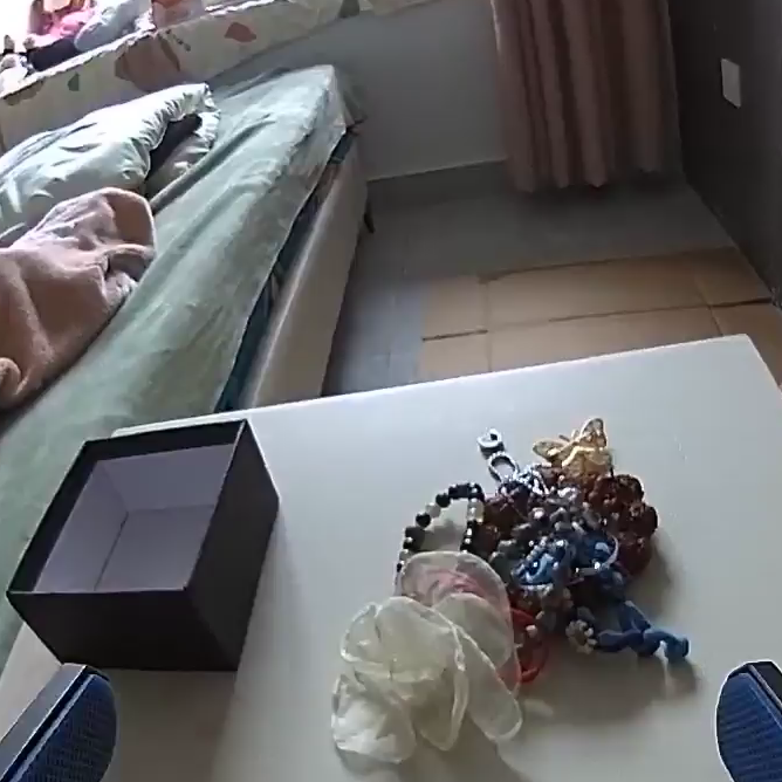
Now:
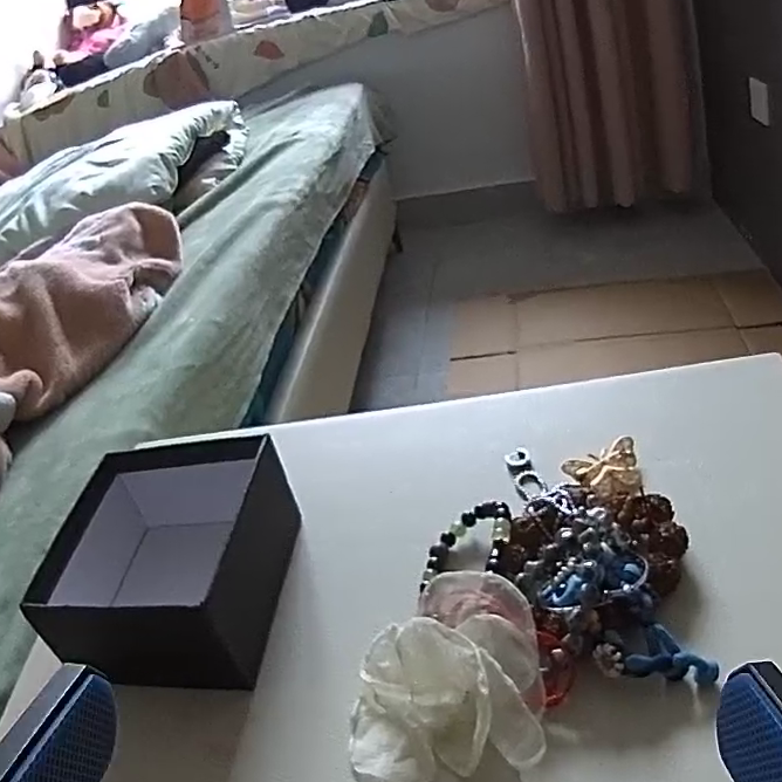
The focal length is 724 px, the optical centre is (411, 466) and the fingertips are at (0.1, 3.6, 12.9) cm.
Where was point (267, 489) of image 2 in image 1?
[246, 474]
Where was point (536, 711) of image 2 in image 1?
[512, 686]
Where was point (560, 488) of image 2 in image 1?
[531, 469]
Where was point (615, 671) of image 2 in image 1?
[587, 647]
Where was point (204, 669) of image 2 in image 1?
[189, 651]
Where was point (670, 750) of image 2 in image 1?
[643, 723]
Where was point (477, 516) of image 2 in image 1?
[451, 497]
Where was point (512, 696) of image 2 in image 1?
[488, 672]
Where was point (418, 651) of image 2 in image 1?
[396, 630]
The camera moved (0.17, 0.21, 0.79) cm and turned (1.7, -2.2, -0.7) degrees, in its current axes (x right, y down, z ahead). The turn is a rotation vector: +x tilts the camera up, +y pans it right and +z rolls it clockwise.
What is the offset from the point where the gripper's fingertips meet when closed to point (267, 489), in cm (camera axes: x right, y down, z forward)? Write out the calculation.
Same point in image 1: (246, 474)
Lens distortion: small
Without the rotation = (246, 474) rotated by (-1.7, 2.2, 0.7) degrees = (275, 494)
Shift in x = 275 − 267 = 8 px, too small to triangulate
Estimated depth ≈ 35.2 cm
Right of the camera = (x − centre x) × depth ÷ focal length = (267 − 411) × 35.2 ÷ 724 = -7.0 cm
Down from the camera = (y − centre y) × depth ÷ focal length = (489 − 466) × 35.2 ÷ 724 = 1.1 cm
From the fingertips = (right, down, depth) − fingertips = (-7.0, 1.1, 35.2) − (0.1, 3.6, 12.9) = (-7.1, -2.5, 22.3) cm
Is that point where the fingertips would close? no
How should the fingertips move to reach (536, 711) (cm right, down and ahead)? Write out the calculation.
Same point in image 1: (512, 686)
Lens distortion: small
Without the rotation = (512, 686) rotated by (-1.7, 2.2, 0.7) degrees = (539, 713)
Shift in x = 539 − 536 = 3 px, too small to triangulate
Estimated depth ≈ 26.4 cm
Right of the camera ≈ 4.8 cm
Down from the camera ≈ 9.4 cm
From the fingertips = (right, down, depth) − fingertips = (4.8, 9.4, 26.4) − (0.1, 3.6, 12.9) = (4.7, 5.8, 13.5) cm
Is that point where the fingertips would close? no
